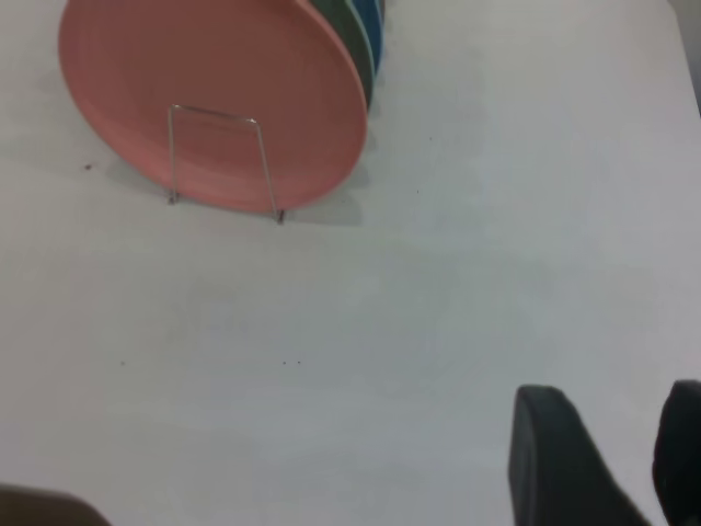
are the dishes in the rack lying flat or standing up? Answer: standing up on edge
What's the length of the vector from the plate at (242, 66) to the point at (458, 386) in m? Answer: 0.254 meters
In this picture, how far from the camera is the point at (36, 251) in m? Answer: 0.482 meters
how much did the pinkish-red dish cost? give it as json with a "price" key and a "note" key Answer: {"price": null, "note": "can't tell the price from the photo"}
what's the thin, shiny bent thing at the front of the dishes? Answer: a metal wire rack
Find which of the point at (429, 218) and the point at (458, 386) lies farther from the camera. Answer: The point at (429, 218)
